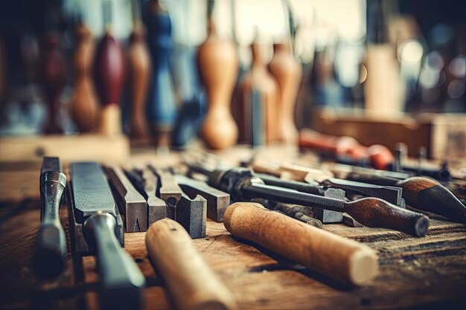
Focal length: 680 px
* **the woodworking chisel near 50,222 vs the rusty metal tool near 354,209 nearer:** woodworking chisel
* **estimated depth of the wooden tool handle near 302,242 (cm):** 48.6
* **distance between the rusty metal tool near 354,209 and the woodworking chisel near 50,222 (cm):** 24.4
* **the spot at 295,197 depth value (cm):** 59.9
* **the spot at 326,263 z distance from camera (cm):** 46.6
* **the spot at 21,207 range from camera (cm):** 73.5
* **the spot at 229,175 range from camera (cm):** 67.7
